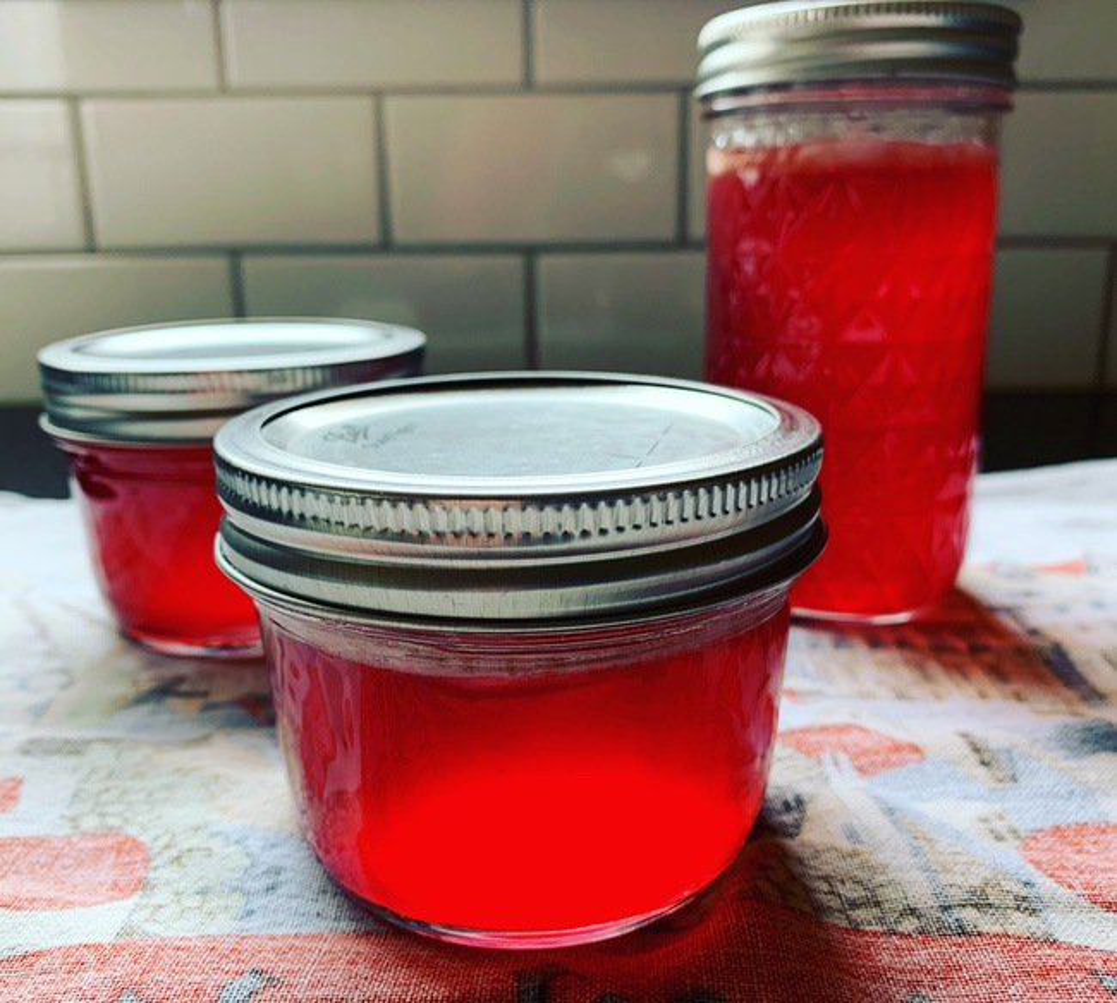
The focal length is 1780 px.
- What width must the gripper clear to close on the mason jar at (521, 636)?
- 0.085m.
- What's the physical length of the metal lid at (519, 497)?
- 0.086m.
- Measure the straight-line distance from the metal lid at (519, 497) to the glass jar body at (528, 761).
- 0.040m.
